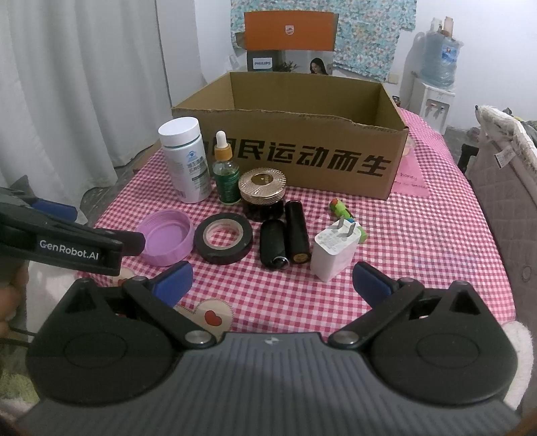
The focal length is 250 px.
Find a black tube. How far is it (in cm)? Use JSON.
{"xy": [299, 253], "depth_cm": 25.5}
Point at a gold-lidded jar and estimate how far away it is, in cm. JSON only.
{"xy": [261, 186], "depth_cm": 29.2}
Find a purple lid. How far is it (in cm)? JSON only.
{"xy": [168, 230], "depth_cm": 29.3}
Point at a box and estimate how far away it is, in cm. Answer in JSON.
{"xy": [334, 133], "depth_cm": 28.4}
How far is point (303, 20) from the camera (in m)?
0.957
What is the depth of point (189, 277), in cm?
12.2
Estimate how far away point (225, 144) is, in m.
0.284
